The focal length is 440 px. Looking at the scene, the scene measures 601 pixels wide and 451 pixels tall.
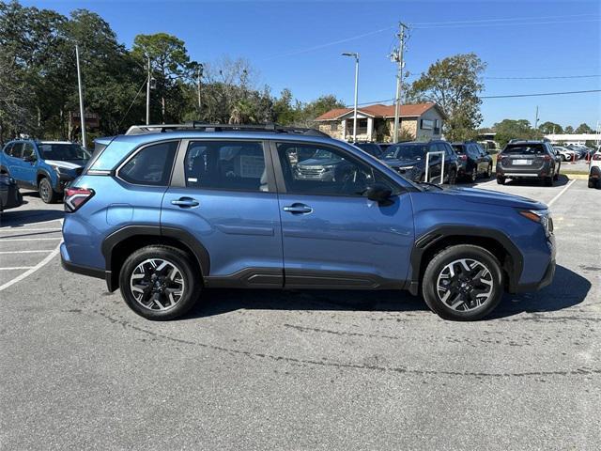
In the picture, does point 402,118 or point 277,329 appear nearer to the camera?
point 277,329

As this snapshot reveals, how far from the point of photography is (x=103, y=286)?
515cm

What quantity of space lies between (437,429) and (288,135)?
8.85ft

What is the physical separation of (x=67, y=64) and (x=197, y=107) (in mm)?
12903

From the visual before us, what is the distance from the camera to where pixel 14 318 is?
13.9ft

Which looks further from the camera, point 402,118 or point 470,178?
point 402,118

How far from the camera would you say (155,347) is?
3674mm

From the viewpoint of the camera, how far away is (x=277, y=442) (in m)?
2.55

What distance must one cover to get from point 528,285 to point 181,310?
10.6ft

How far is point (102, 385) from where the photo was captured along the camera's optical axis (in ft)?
10.2

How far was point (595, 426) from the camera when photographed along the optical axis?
2670 millimetres

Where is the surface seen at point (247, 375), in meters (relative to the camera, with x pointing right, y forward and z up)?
(-0.39, 3.26, -1.10)

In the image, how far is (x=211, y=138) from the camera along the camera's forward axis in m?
4.10

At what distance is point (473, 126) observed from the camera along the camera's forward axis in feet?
190

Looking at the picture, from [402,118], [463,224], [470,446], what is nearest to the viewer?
[470,446]

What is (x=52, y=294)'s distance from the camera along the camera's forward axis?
4.90 meters

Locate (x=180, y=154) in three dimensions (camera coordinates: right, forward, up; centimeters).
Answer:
(-111, 409, 66)

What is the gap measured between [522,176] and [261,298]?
15.1 meters

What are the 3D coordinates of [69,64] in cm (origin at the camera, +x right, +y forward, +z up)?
(-2061, 3950, 1440)

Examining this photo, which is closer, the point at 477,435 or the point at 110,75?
the point at 477,435

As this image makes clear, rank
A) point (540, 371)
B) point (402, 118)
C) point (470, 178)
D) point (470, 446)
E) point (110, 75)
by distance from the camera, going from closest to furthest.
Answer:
1. point (470, 446)
2. point (540, 371)
3. point (470, 178)
4. point (110, 75)
5. point (402, 118)

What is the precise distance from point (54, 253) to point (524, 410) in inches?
255

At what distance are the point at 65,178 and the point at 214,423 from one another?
10.7 metres
